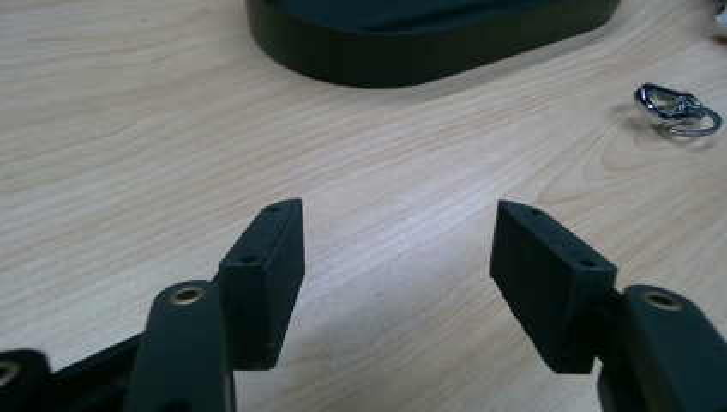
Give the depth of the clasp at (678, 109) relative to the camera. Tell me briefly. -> 20 cm, roughly.
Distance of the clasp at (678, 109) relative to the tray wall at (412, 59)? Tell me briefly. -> Estimated: 14 cm.
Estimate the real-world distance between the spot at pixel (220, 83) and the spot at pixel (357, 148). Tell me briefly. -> Approximately 8 cm.
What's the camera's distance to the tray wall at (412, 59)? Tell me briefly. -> The camera is 19 cm from the tray wall at (412, 59).
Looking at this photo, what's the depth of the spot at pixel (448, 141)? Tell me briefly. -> Estimated at 18 cm.
